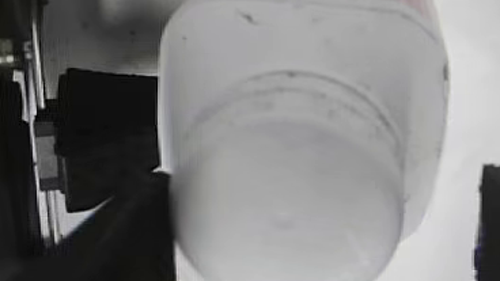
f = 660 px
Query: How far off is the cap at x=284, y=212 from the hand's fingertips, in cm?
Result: 1.8 centimetres
